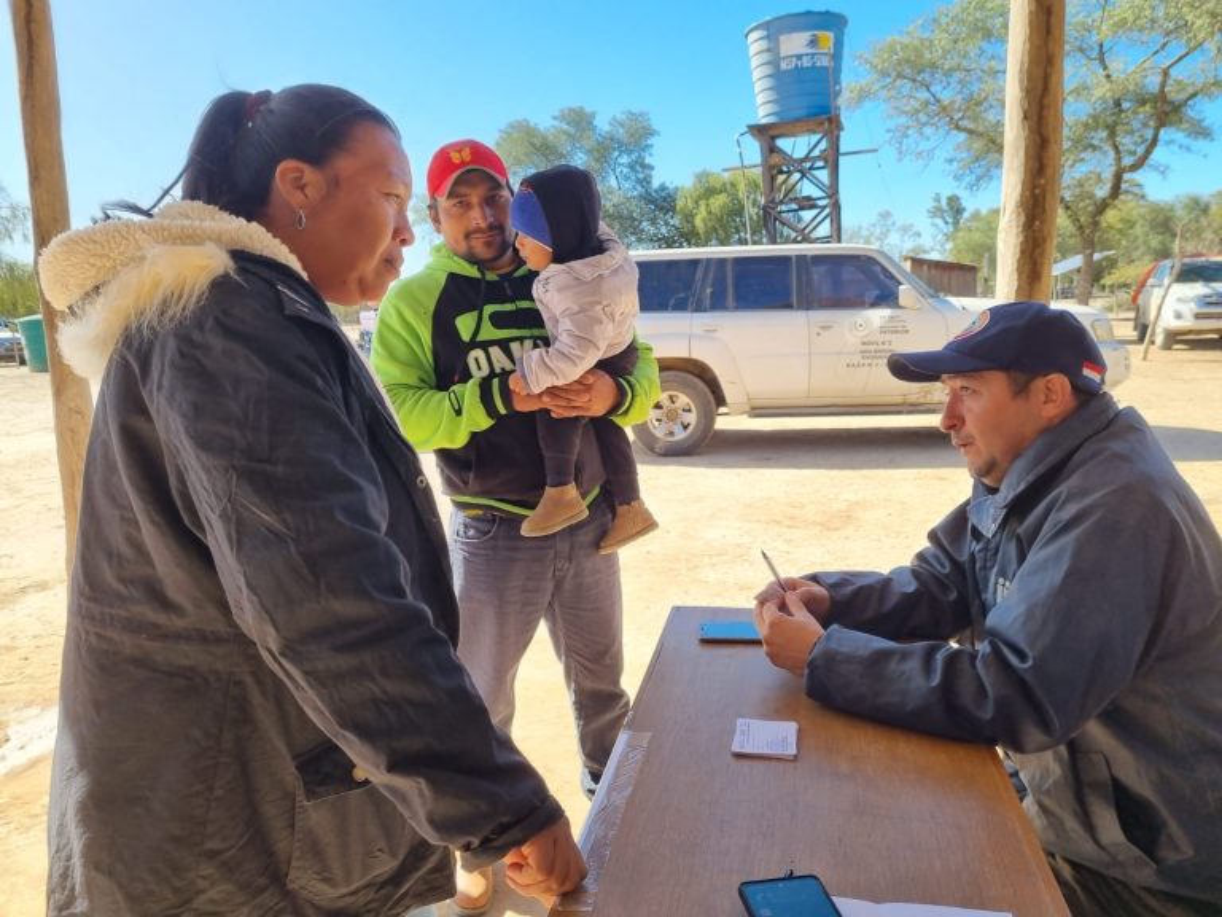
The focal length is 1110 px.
Estimate the actual length of the man in green jacket at (500, 459). Answer: 142 cm
i need the depth for the red baseball cap at (463, 163) Answer: 235 cm
What's the 3D distance the woman with ponytail at (263, 558) to the red baseball cap at (463, 163)? Answer: 132 cm
Let me know the depth of the woman with ponytail at (263, 558). Answer: 126 cm
For a 20 cm opening, is the man in green jacket at (500, 459) narrow enough? Answer: nope
